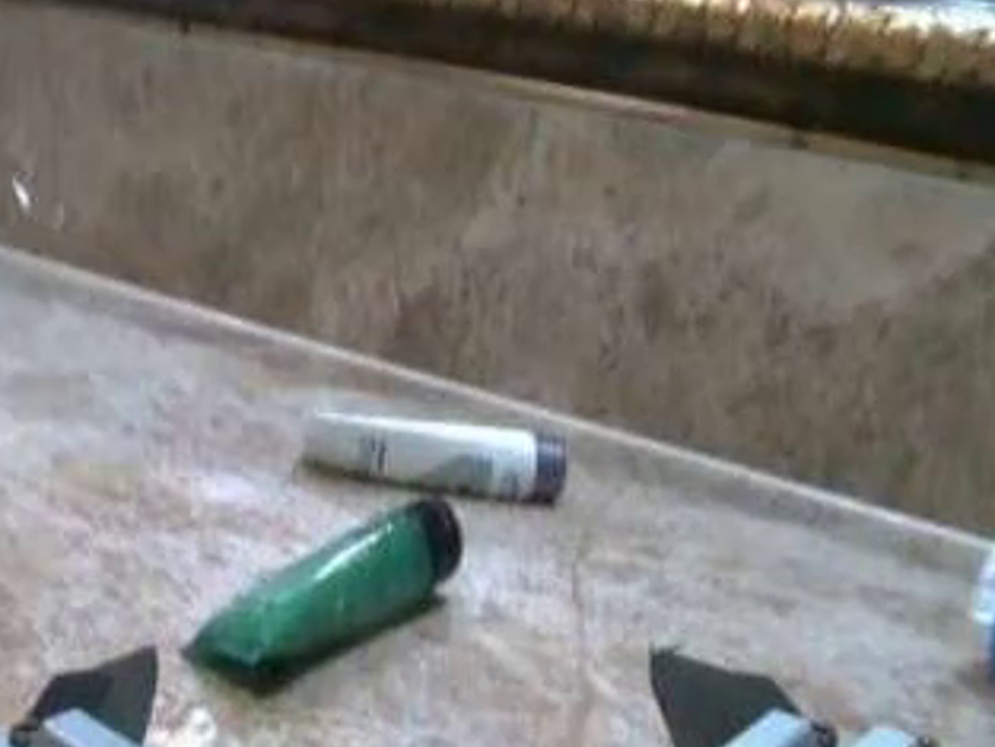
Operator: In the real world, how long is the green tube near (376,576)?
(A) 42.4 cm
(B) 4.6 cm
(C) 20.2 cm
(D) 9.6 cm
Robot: (D) 9.6 cm
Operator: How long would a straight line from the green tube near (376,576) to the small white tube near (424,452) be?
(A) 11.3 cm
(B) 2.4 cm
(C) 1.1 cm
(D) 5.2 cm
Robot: (A) 11.3 cm
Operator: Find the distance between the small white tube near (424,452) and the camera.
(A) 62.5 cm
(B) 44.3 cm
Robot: (B) 44.3 cm
